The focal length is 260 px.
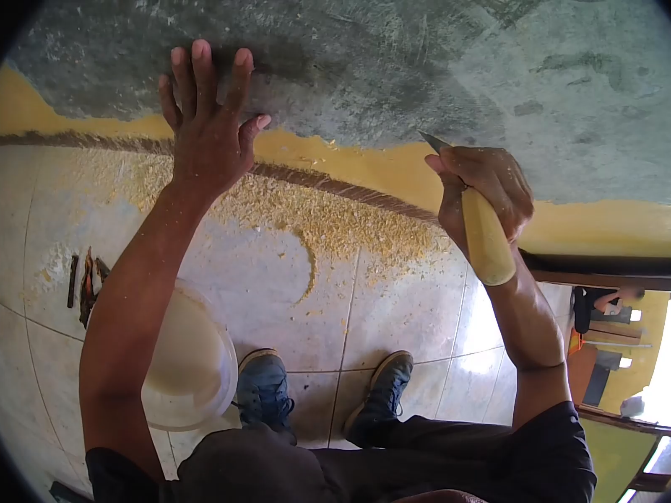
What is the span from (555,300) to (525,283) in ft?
4.844

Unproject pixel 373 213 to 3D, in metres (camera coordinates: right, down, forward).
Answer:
(0.086, -0.086, 0.571)

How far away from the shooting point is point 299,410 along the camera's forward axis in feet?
1.633

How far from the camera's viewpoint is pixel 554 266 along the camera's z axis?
702 mm

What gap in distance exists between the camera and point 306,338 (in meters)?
0.510

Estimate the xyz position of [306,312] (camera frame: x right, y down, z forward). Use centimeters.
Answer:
(-6.0, 12.3, 50.9)

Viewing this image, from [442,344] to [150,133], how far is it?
2.789 ft

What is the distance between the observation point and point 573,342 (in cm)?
146.8

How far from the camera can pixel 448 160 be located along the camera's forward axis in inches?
6.89

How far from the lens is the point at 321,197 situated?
0.517m

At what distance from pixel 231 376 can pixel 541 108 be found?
1.398 ft

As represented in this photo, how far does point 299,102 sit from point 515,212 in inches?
8.31

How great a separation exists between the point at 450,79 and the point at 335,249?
0.417 m

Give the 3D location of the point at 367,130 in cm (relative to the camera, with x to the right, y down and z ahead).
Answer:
(3.3, -13.0, 25.5)

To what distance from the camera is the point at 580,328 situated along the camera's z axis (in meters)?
1.294

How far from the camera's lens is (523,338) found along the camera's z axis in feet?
0.773

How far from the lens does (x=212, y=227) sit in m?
0.428

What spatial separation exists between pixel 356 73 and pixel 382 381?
0.592 m
